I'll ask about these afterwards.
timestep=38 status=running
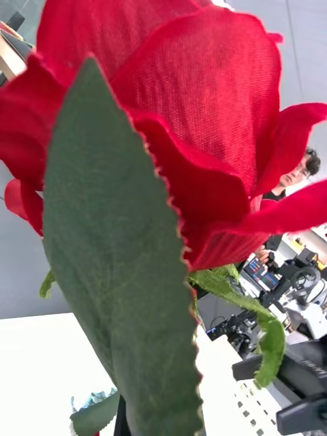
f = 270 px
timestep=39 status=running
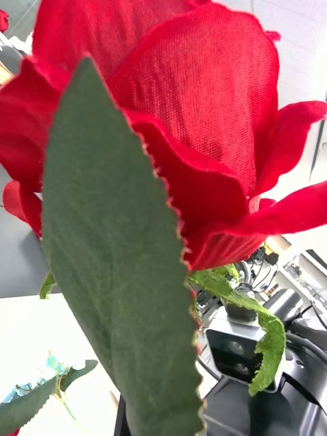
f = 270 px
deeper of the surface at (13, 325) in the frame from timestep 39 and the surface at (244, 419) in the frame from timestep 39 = surface at (13, 325) in the frame from timestep 39
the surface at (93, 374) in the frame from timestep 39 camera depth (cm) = 56.6
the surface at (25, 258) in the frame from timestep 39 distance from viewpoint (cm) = 194.4
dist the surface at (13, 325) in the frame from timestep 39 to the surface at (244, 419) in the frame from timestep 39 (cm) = 48.7
